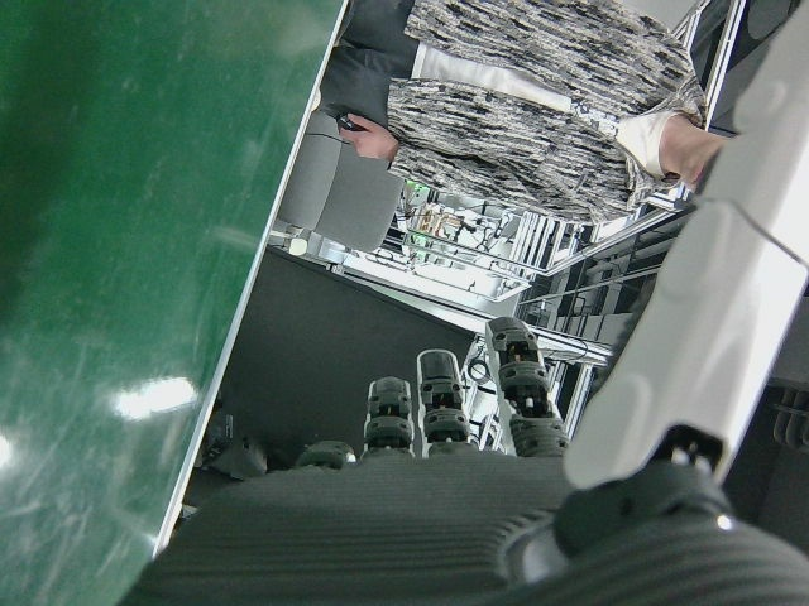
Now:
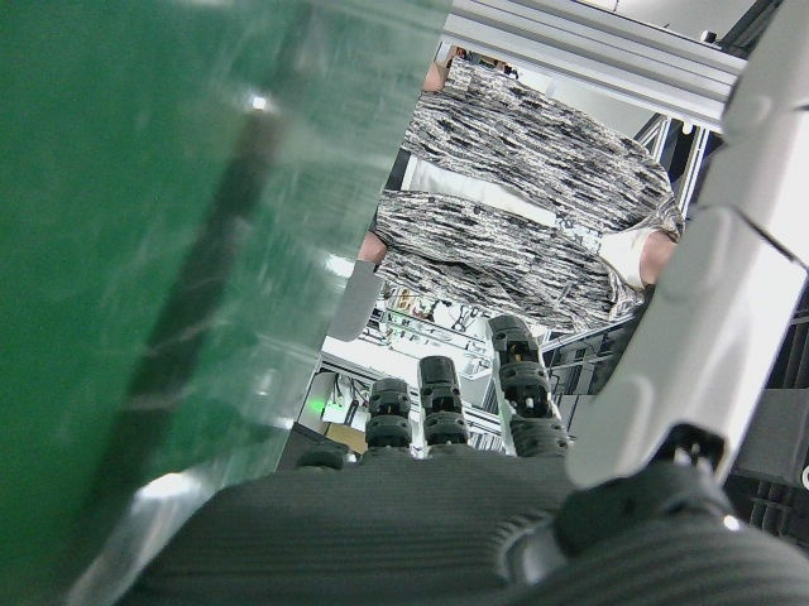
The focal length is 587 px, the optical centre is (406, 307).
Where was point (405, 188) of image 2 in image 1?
[415, 77]
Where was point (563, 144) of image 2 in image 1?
[578, 24]
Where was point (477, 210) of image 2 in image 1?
[489, 97]
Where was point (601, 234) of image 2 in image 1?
[618, 118]
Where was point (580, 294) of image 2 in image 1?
[597, 183]
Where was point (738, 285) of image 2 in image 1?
moved
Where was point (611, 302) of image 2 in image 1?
[628, 190]
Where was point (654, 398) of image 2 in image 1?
moved
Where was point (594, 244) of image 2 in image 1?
[611, 129]
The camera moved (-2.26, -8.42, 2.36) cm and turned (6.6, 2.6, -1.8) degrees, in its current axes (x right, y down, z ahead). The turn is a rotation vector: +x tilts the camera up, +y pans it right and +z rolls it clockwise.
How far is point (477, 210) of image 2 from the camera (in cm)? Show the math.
Match in image 1: (489, 97)
Lens distortion: small
With the camera's turn undone = (489, 97) rotated by (-6.6, -2.6, 1.8) degrees = (465, 174)
Parallax in y = 174 − 210 = -36 px
Pixels from centre = 174 − 307 = -133 px
Depth = (focal length × move down − pixels from centre × move ahead) ÷ parallax = (587 × (-8.42) − (-133) × 2.36) ÷ (-36) = (-4942.54 − (-313.88)) ÷ (-36) = -4628.66 ÷ (-36) = 128.6 cm
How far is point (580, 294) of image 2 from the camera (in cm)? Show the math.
Match in image 1: (597, 183)
Lens distortion: small
With the camera's turn undone = (597, 183) rotated by (-6.6, -2.6, 1.8) degrees = (568, 259)
Parallax in y = 259 − 294 = -35 px
Pixels from centre = 259 − 307 = -48 px
Depth = (focal length × move down − pixels from centre × move ahead) ÷ parallax = (587 × (-8.42) − (-48) × 2.36) ÷ (-35) = (-4942.54 − (-113.28)) ÷ (-35) = -4829.26 ÷ (-35) = 138.0 cm
